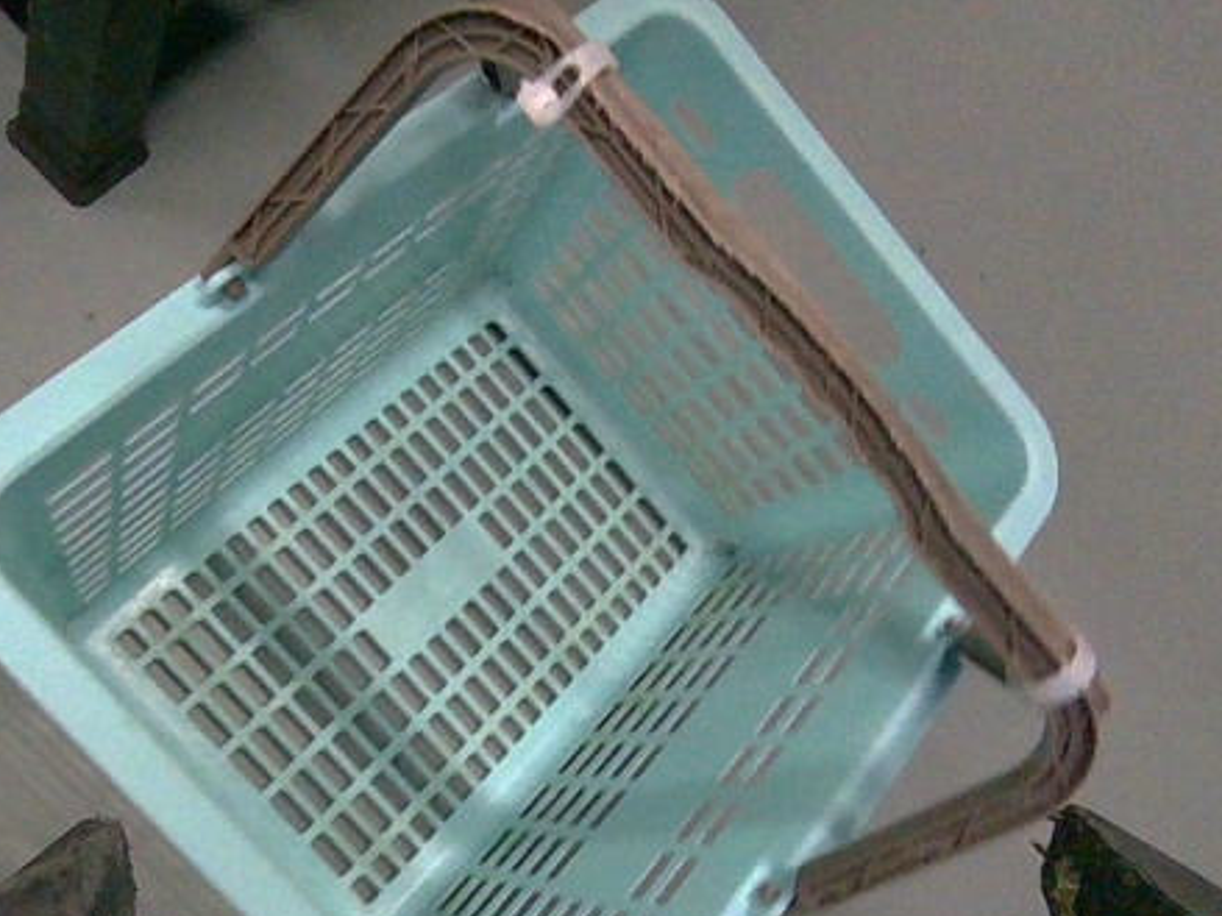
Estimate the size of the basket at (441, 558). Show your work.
Real span ≈ 27.1 cm
Opposite edges: (274, 243), (864, 888)
Span in the image = √((864 - 274)² + (888 - 243)²) = 874 px
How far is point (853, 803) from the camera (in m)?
0.386
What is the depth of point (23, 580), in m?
0.359
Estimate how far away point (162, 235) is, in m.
0.525
